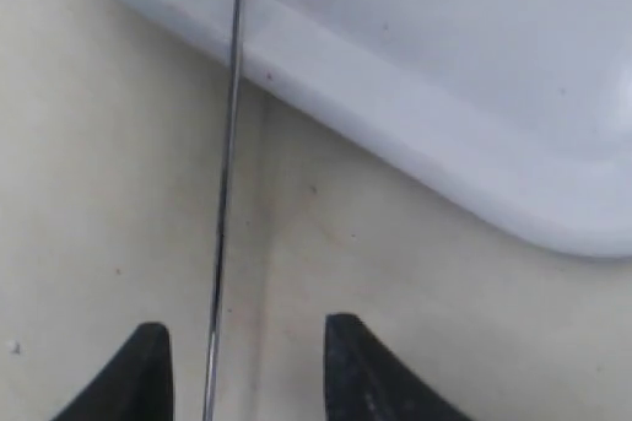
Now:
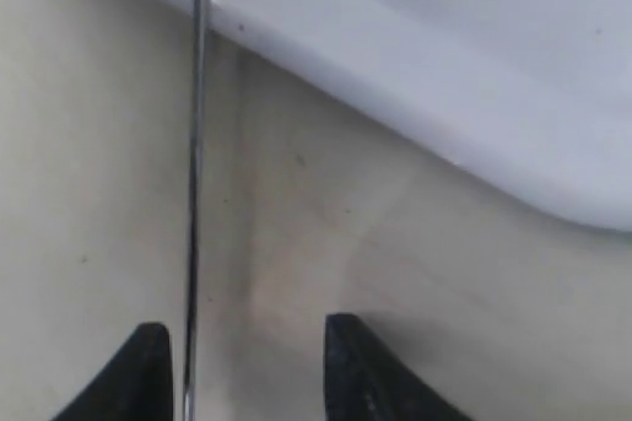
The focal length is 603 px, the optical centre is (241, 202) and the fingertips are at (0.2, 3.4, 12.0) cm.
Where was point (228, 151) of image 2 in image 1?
[251, 179]
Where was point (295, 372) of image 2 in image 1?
[304, 379]
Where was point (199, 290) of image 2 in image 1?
[220, 301]
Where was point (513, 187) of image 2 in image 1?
[494, 217]
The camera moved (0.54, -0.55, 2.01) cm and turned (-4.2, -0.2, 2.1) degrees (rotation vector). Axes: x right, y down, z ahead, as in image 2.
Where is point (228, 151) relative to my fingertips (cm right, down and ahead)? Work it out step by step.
In image 1: (251, 179)
Lens distortion: small
Without the rotation = (251, 179) rotated by (4.2, 0.2, -2.1) degrees = (251, 134)
Disparity in x = 251 - 228 = 23 px
Pixels from centre = 251 - 241 = 10 px
Depth = (focal length × move right - pixels from centre × move ahead) / disparity = (603 × 0.54 - 10 × 2.01) / 23 = (325.62 - 20.1) / 23 = 305.52 / 23 = 13.3 cm
Right of the camera = (x - centre x) × depth / focal length = (228 - 241) × 13.3 / 603 = -0.3 cm
Down from the camera = (y - centre y) × depth / focal length = (151 - 202) × 13.3 / 603 = -1.1 cm
From the fingertips = (right, down, depth) - fingertips = (-0.3, -1.1, 13.3) - (0.2, 3.4, 12.0) = (-0.5, -4.5, 1.3) cm
Between the fingers? no
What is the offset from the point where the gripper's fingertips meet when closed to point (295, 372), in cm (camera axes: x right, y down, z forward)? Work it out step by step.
In image 1: (304, 379)
Lens distortion: small
Without the rotation = (304, 379) rotated by (4.2, 0.2, -2.1) degrees = (310, 330)
Disparity in y = 330 - 372 = -42 px
Pixels from centre = 330 - 202 = 128 px
Depth = (focal length × move down - pixels from centre × move ahead) / disparity = (603 × (-0.55) - 128 × 2.01) / (-42) = (-331.65 - 257.28) / (-42) = -588.93 / (-42) = 14.0 cm
Right of the camera = (x - centre x) × depth / focal length = (295 - 241) × 14.0 / 603 = 1.3 cm
Down from the camera = (y - centre y) × depth / focal length = (372 - 202) × 14.0 / 603 = 3.9 cm
From the fingertips = (right, down, depth) - fingertips = (1.3, 3.9, 14.0) - (0.2, 3.4, 12.0) = (1.1, 0.5, 2.0) cm
Between the fingers? no
